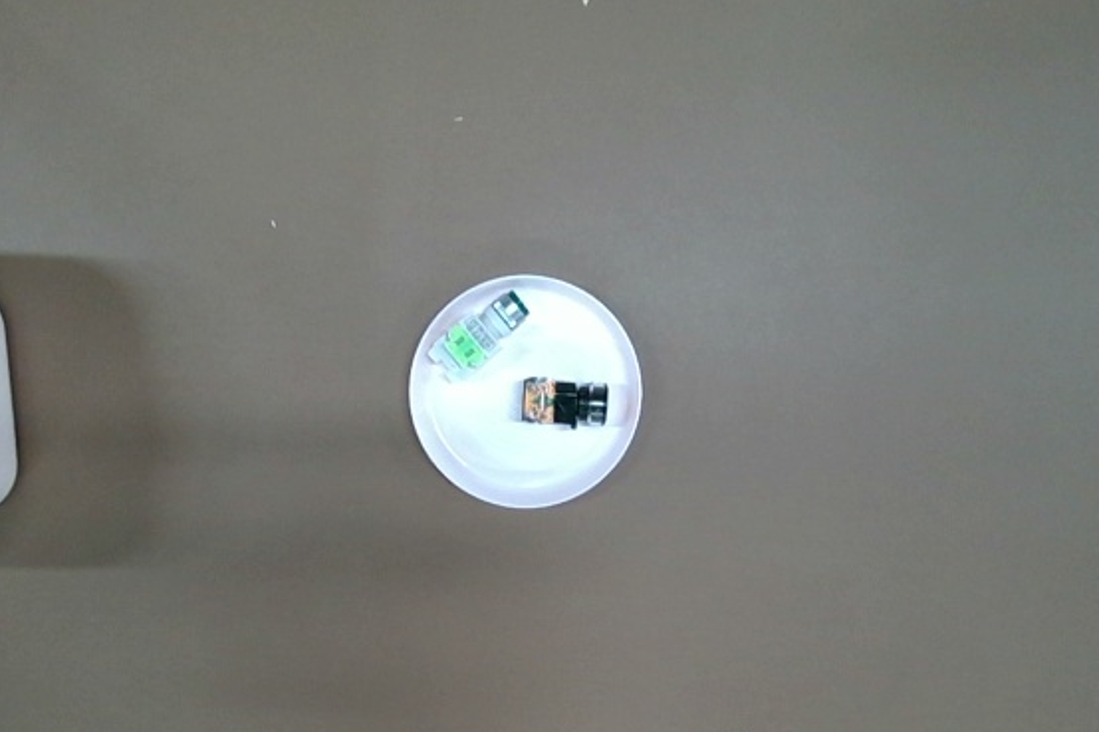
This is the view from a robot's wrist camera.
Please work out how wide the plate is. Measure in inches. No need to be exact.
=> 7 in
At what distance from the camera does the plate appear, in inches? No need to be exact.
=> 25 in
